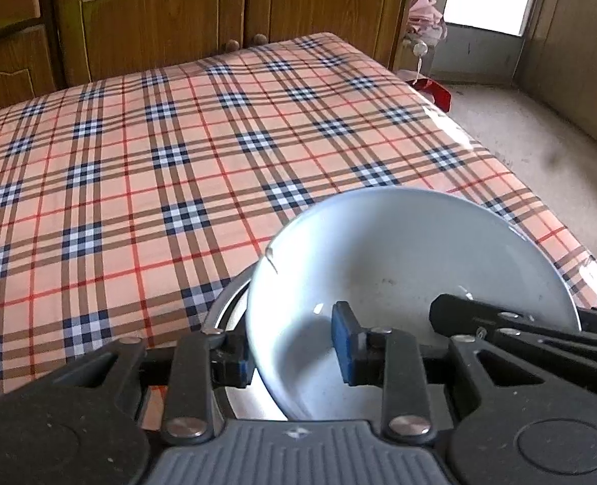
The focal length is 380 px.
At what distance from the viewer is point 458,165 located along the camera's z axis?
415mm

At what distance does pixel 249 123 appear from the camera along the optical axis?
44.5cm

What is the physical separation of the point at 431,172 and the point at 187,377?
0.384 metres

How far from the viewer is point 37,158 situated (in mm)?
369

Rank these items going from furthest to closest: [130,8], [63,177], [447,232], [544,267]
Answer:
[130,8] > [63,177] > [447,232] > [544,267]

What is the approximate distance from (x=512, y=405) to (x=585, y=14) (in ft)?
7.494

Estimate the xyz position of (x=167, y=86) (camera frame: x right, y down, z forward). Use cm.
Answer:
(-18.7, -22.1, 48.5)

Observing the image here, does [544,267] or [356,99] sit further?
[356,99]

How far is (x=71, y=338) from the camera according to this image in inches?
9.39

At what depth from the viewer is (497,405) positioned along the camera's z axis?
0.209 ft

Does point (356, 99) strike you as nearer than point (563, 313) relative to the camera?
No

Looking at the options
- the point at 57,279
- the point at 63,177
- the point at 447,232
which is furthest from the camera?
the point at 63,177

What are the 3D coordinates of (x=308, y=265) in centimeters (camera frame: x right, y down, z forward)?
(0.4, 0.9, 15.5)

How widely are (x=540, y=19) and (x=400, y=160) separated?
207.3 centimetres

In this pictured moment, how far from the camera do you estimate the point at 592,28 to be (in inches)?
51.07

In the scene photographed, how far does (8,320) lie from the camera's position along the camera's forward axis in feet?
0.781

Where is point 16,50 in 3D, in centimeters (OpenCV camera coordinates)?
(-54.1, -36.0, 50.4)

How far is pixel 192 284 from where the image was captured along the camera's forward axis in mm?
282

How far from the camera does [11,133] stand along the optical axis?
0.400 m

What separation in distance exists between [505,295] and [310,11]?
73.4 cm

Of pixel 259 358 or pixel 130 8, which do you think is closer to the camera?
pixel 259 358

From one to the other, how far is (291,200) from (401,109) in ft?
0.812

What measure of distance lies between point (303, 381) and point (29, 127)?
19.96 inches
